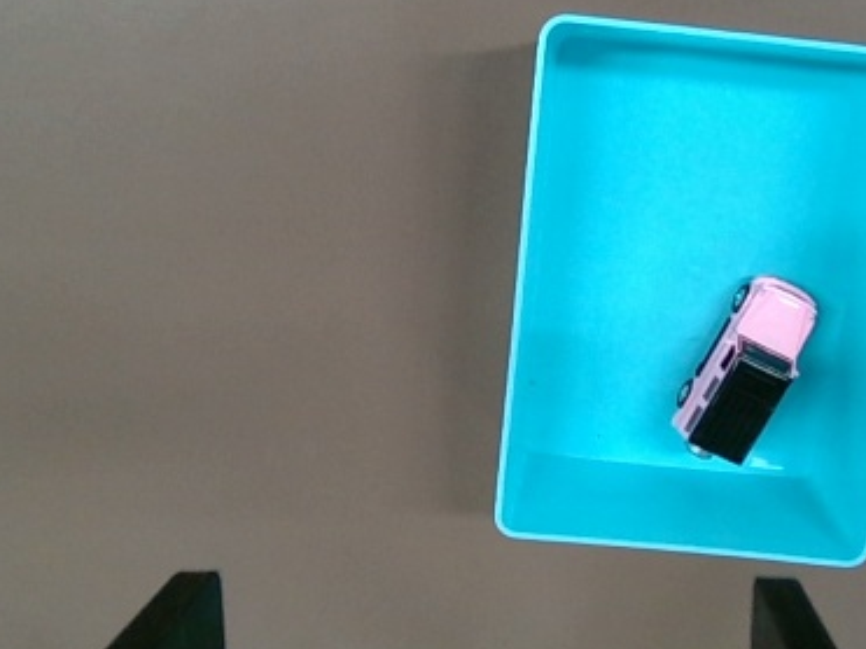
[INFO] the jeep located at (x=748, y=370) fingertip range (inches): 17.6
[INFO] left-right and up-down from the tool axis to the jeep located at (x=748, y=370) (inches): right by 5.5, down by 2.2
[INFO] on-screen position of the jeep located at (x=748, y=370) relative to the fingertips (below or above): above
